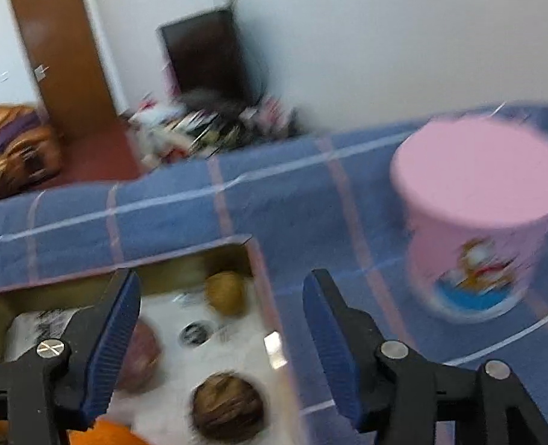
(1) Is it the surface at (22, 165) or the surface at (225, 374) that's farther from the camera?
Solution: surface at (22, 165)
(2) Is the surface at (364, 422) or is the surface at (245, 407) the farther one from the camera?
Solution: surface at (245, 407)
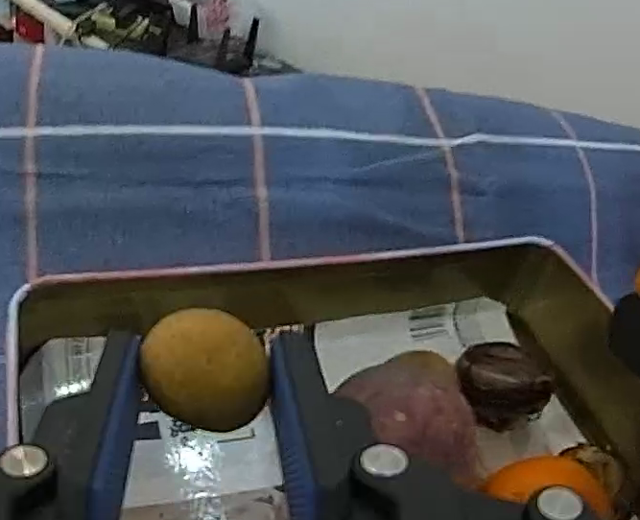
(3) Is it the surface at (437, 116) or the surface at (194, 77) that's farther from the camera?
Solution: surface at (437, 116)
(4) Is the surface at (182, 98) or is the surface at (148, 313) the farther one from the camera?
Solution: surface at (182, 98)
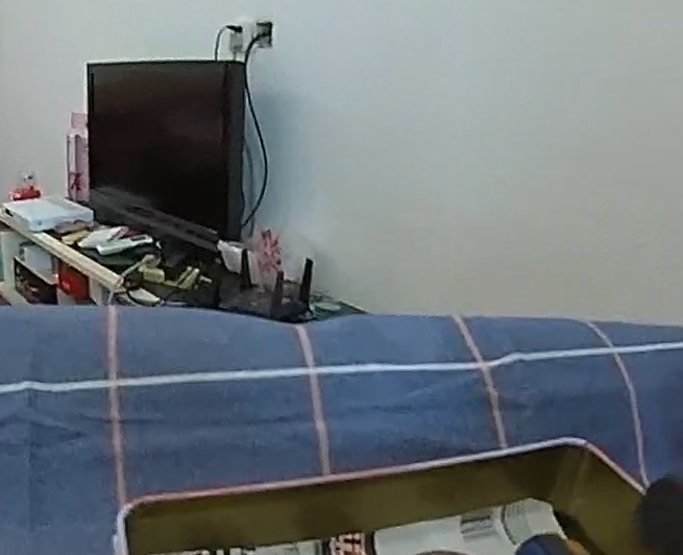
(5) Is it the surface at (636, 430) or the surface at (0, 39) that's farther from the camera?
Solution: surface at (0, 39)
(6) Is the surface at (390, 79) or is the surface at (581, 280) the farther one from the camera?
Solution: surface at (390, 79)
